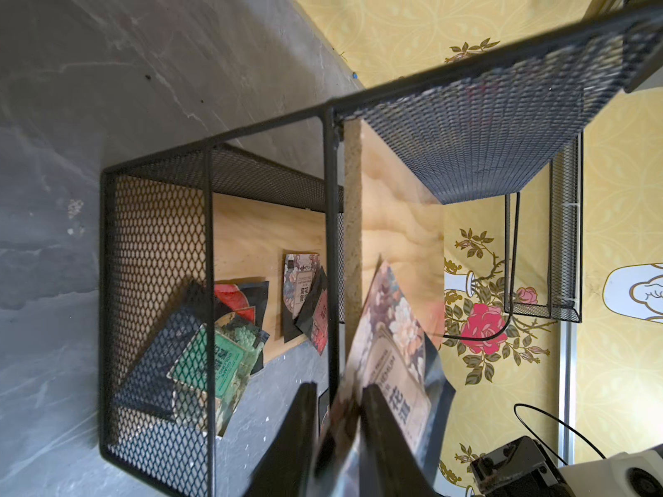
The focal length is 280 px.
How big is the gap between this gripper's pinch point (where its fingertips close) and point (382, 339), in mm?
28

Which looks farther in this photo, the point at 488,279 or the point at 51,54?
the point at 488,279

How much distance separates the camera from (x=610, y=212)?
0.605 metres

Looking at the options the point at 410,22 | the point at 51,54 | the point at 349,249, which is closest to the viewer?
the point at 349,249

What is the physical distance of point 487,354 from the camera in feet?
2.414

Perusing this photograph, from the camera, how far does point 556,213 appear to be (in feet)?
1.994

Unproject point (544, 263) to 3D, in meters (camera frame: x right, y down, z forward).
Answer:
(0.513, 0.033, 0.662)

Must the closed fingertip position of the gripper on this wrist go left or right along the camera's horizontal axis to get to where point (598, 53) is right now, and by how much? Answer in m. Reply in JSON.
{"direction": "right", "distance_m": 0.070}

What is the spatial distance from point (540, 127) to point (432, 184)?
0.103 metres

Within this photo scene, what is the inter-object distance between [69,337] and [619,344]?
3.027 ft

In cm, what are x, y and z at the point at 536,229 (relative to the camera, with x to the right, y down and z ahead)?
(49.7, -4.5, 66.5)

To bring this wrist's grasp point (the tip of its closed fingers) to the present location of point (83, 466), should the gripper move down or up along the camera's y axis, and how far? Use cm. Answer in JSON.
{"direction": "down", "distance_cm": 6.9}

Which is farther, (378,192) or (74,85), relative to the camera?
(74,85)

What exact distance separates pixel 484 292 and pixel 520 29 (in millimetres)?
538

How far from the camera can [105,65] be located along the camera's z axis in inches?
6.59

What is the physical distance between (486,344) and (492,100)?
0.787 meters

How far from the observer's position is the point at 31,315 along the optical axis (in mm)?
143

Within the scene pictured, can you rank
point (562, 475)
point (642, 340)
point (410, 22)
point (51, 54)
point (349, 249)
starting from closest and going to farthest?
point (349, 249)
point (51, 54)
point (562, 475)
point (410, 22)
point (642, 340)

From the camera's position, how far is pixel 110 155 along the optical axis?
17.1 cm

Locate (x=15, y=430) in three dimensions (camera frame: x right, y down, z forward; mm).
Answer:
(-153, 83, 139)

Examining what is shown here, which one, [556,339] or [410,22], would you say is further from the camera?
[556,339]

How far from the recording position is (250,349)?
0.238m

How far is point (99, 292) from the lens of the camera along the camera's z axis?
167mm

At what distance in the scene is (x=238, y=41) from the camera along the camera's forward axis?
10.26 inches

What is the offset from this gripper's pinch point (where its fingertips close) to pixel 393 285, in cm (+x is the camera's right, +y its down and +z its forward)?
(2.6, -3.3, 2.7)

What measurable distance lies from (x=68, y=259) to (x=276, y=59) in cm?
27.3

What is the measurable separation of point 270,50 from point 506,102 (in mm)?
289
